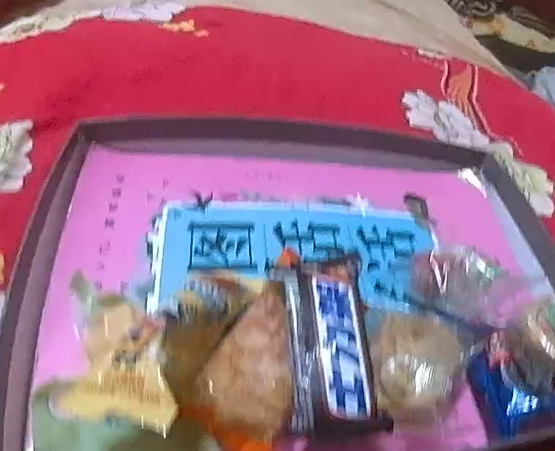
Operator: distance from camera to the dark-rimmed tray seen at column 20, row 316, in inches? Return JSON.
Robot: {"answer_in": 7.1}
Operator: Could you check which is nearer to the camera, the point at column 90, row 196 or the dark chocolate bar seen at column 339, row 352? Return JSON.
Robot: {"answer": "dark chocolate bar seen at column 339, row 352"}
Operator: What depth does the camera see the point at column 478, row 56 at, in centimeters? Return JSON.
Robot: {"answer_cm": 71.3}
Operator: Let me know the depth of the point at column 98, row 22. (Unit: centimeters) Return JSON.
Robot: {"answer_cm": 48.9}
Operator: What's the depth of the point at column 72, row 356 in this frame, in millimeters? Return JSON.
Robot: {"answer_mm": 186}
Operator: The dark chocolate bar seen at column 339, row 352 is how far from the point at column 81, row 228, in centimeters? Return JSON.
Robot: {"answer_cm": 16.5}
